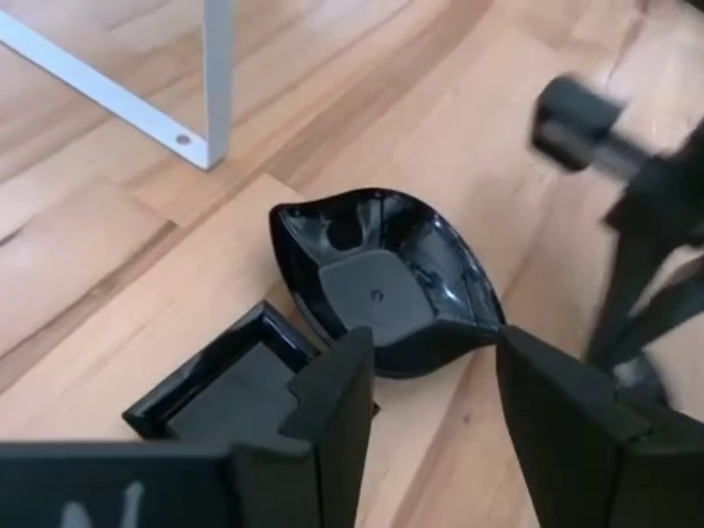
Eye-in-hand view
Depth to the spot at pixel [407, 223], please. Measure in centimeters. A rough figure will do.
22 cm
Depth reading at the spot at pixel [524, 307], in centimeters? A rough figure will do.
24 cm
Depth estimate for the spot at pixel [624, 374], please. Measure in centimeters. A rough figure will do.
21 cm
Straight-line distance, the spot at pixel [700, 455] to the spot at pixel [408, 147], in centimeters? A rough figure will do.
26 cm
Which is closer: the spot at pixel [415, 94], the spot at pixel [700, 455]?
the spot at pixel [700, 455]
Can you estimate how far the spot at pixel [407, 223] is from the spot at pixel [572, 437], in centimeters? A rough figure will do.
16 cm
In terms of distance from the camera, does the spot at pixel [408, 147] exceed the spot at pixel [572, 437]?
yes
